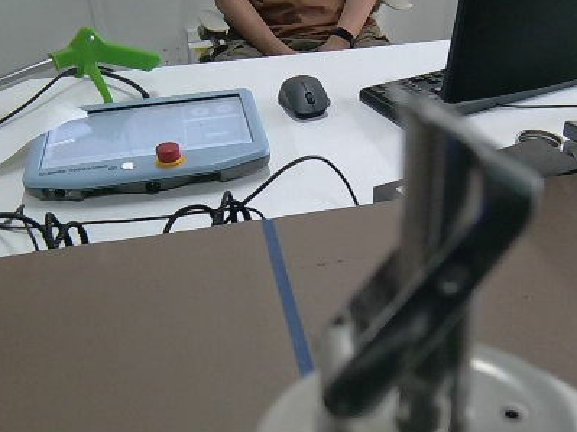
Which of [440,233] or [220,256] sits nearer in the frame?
[440,233]

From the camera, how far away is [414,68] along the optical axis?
3.801 ft

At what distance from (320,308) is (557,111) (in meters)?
0.677

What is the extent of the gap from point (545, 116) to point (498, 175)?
0.923 metres

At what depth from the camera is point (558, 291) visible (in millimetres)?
486

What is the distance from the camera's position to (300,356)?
44.3 cm

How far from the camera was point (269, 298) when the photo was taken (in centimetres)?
49.8

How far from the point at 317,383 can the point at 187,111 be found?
2.731 feet

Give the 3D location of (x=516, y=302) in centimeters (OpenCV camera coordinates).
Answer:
(16.8, 6.4, 47.8)

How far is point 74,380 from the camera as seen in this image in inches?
17.31

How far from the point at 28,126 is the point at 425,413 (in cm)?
91.9

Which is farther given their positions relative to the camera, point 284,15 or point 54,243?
point 284,15

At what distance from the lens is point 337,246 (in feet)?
1.805

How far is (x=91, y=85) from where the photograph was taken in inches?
42.76

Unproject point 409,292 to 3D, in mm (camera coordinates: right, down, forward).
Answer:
(27, 17, 148)

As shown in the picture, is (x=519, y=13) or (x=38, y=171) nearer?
(x=519, y=13)

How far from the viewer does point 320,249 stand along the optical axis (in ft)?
1.797
